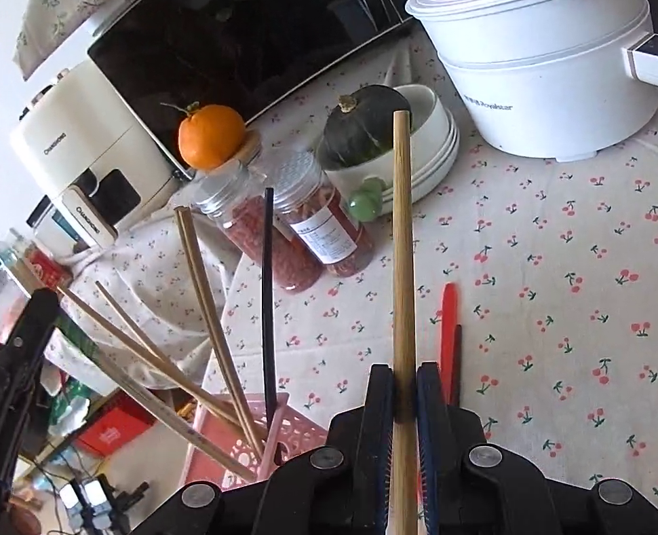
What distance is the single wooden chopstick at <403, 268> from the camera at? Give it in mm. 139
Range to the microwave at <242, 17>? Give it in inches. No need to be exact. 18
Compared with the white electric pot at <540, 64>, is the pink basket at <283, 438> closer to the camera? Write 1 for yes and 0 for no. 1
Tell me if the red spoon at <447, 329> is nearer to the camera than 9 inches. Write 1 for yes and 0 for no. 0
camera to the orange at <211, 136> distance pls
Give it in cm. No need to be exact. 44
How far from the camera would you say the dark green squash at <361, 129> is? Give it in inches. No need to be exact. 16
